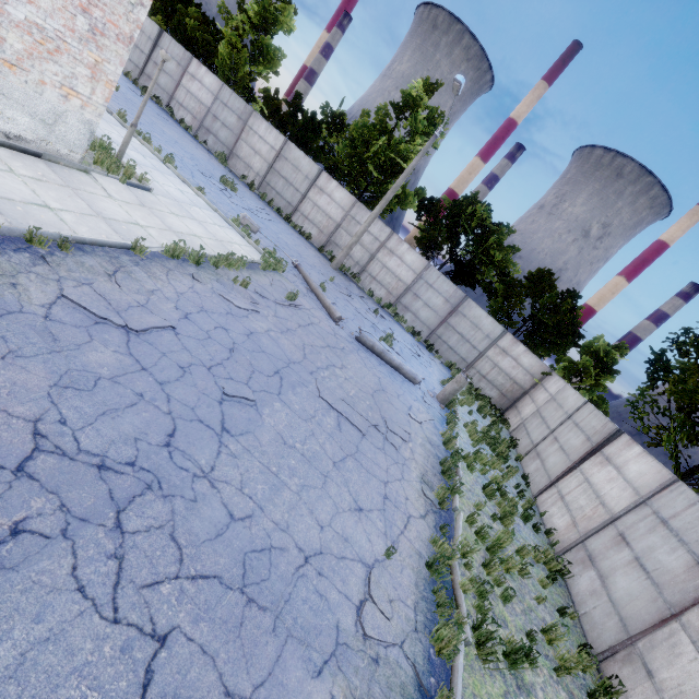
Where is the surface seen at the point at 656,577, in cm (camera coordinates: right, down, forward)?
(646, 478, 734)

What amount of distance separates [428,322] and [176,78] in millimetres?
23018

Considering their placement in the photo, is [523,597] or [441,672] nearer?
[441,672]

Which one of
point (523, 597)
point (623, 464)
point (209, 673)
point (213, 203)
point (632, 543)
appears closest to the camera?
point (209, 673)

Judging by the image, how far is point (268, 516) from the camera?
15.1 ft

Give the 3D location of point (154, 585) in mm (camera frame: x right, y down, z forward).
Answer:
(-1790, 2171, 3209)

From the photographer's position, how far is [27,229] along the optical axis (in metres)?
5.47

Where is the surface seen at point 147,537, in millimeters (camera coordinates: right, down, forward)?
(-2001, 1871, 3471)

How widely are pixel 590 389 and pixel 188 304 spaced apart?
21.3 metres

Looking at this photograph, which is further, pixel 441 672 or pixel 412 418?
pixel 412 418

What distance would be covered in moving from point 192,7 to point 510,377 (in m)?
35.3

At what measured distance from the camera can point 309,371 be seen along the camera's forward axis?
849 centimetres

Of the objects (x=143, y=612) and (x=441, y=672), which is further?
(x=441, y=672)

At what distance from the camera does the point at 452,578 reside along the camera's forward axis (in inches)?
239

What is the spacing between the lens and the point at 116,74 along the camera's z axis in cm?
783

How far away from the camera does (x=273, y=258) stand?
477 inches

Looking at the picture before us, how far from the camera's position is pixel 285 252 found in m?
14.9

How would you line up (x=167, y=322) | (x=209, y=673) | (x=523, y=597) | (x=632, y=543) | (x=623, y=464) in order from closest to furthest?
(x=209, y=673), (x=167, y=322), (x=523, y=597), (x=632, y=543), (x=623, y=464)

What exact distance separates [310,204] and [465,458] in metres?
17.6

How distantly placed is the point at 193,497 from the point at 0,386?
7.55 feet

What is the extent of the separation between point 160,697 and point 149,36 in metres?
33.0

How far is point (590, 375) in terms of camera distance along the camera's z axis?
1838 cm

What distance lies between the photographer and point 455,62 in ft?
251
